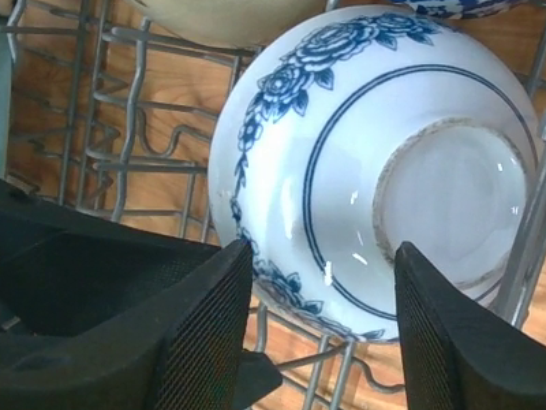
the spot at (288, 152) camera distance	17 cm.
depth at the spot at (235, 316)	13 cm.
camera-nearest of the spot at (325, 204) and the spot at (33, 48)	The spot at (325, 204).
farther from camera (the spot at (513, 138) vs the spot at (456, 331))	The spot at (513, 138).
